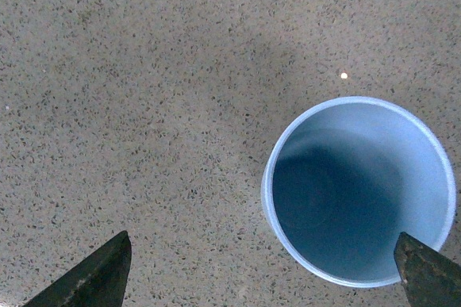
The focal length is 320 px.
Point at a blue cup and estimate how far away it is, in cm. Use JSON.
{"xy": [359, 174], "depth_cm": 19.5}
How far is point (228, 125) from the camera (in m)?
0.235
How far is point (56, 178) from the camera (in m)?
0.226
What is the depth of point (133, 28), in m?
0.242
